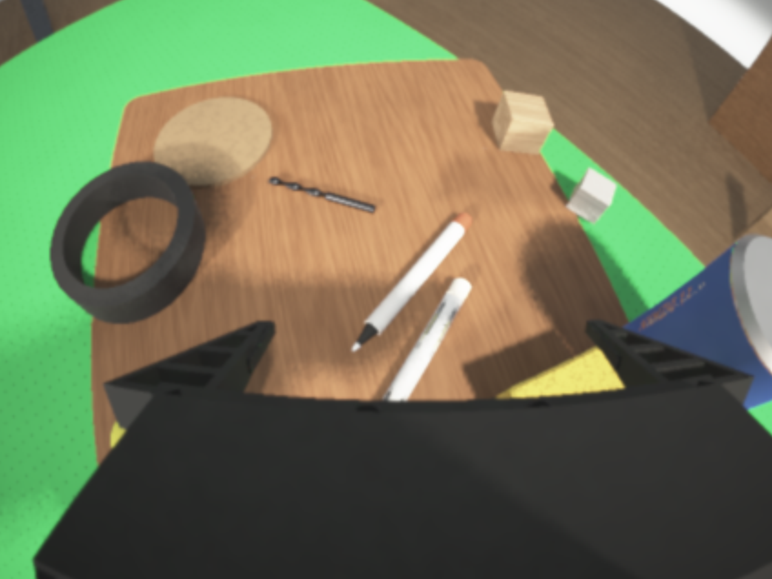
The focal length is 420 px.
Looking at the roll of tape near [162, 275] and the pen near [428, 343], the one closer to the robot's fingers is the pen.
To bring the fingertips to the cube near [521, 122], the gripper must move 2.8 inches right, 2.7 inches up and 6.4 inches forward.
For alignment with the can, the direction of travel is right.
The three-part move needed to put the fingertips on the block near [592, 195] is 4.5 inches right, 1.0 inches up and 5.2 inches forward.
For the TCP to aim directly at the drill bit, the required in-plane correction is 2.2 inches left and 1.0 inches up.
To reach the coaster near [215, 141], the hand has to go left.
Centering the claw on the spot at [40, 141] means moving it 12.3 inches left and 3.1 inches up.
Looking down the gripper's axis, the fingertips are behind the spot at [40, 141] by 5.6 inches.
